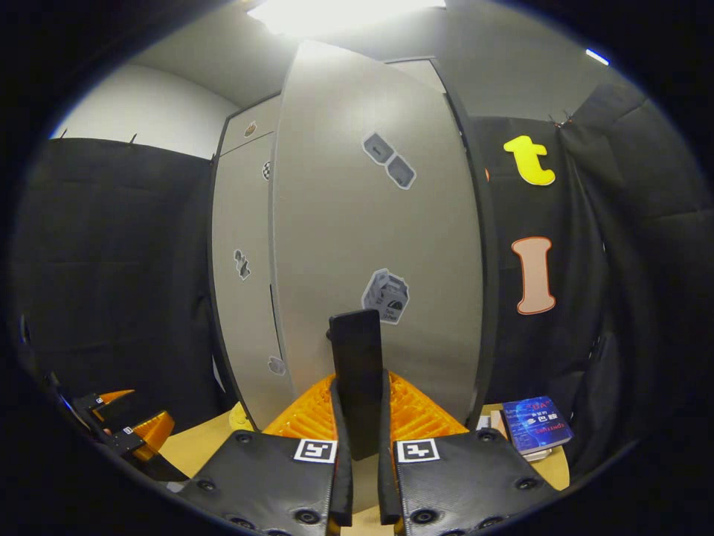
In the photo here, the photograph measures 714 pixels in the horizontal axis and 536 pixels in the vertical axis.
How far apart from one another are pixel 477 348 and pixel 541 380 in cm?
80.9

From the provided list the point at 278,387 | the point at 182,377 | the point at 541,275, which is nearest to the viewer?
the point at 278,387

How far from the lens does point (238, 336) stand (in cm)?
42.1

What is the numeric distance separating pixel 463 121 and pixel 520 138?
0.731 m

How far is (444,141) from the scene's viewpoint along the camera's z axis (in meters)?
0.255

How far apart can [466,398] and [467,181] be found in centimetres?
32.7

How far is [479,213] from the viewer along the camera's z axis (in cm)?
25.0

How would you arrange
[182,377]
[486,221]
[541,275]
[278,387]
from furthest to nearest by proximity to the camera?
[182,377]
[541,275]
[278,387]
[486,221]

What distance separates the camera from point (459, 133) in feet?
0.817

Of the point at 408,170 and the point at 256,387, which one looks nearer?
the point at 408,170

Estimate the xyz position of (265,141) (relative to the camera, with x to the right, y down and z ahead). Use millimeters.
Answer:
(-174, -272, 371)

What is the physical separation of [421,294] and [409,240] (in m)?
0.073

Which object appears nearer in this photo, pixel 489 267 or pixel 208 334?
pixel 489 267

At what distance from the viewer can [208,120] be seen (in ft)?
4.485

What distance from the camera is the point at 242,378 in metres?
0.436

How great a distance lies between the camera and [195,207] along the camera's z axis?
1.016 metres

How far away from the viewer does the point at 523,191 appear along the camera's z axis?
667 mm

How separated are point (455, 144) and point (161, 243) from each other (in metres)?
1.231

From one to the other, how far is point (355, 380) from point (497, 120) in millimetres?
1092

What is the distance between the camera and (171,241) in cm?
90.7

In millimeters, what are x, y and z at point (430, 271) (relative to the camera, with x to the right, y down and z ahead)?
(84, 4, 265)

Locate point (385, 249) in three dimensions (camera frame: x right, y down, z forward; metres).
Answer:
(0.034, -0.025, 0.279)
